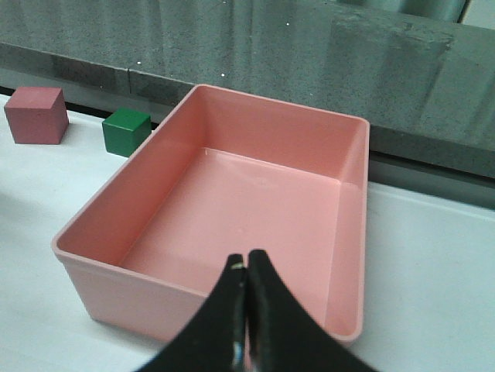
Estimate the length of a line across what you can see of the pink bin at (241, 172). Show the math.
Real span ≈ 25.5 cm
Opposite edges: (81, 209), (364, 219)
Apparent span = √((364 − 81)² + (219 − 209)²) = 283 px
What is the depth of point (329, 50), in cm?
72.2
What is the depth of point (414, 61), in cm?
72.9
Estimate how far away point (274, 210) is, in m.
0.49
